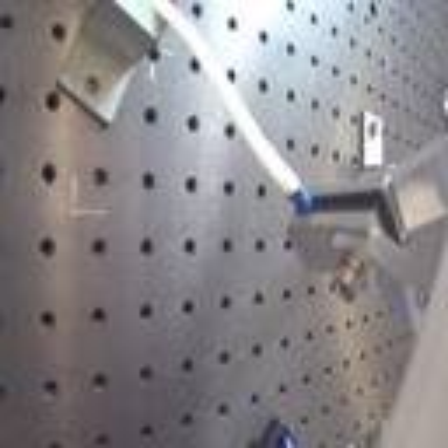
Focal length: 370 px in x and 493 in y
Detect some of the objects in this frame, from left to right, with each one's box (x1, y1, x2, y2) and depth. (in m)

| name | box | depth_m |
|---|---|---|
| metal angle bracket | [60, 0, 164, 126] | 0.160 |
| small metal bracket | [360, 112, 385, 168] | 0.295 |

